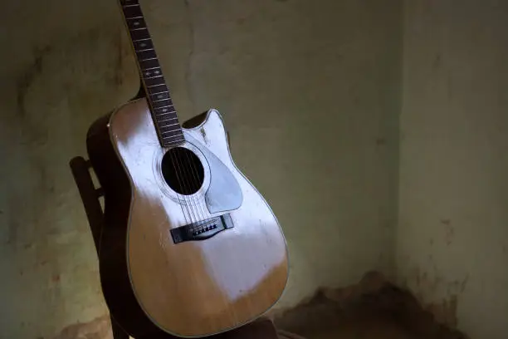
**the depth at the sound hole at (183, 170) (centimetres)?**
181.5

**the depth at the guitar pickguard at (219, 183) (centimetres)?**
182.6

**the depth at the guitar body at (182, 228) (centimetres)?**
175.2

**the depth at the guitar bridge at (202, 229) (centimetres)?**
177.1

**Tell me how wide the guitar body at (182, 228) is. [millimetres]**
383

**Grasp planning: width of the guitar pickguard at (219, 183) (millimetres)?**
76

